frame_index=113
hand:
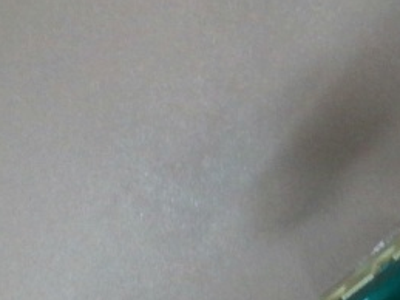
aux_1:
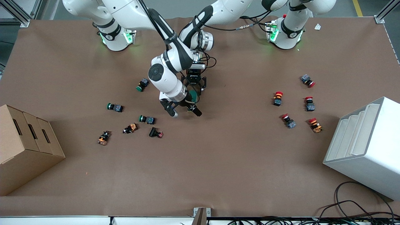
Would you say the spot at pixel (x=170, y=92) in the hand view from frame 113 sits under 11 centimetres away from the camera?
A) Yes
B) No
B
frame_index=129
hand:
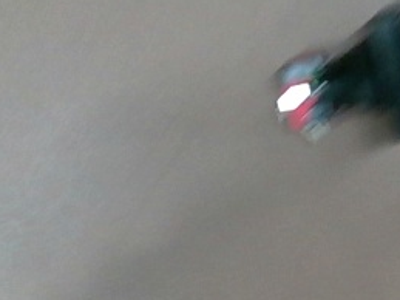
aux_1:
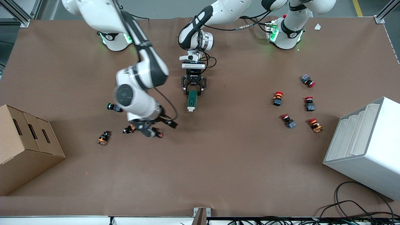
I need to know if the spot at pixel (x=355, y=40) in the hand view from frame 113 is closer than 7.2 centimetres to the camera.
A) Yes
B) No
B
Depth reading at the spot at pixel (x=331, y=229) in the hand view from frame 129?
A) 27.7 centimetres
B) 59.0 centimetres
A
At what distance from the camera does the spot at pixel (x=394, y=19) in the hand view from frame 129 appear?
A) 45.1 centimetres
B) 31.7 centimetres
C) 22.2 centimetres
C
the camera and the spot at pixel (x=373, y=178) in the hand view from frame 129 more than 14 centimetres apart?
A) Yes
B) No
A
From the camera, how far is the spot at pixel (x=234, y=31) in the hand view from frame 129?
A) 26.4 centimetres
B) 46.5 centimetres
A
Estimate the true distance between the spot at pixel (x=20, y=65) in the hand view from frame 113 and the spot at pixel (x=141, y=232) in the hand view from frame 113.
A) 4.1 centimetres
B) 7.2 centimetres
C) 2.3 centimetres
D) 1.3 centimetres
B
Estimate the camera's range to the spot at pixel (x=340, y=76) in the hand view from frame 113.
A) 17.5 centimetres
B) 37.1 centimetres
A
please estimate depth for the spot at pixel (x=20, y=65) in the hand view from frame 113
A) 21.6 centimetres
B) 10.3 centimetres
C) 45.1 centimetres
A
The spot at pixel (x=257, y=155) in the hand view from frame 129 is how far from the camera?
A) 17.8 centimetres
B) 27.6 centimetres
B
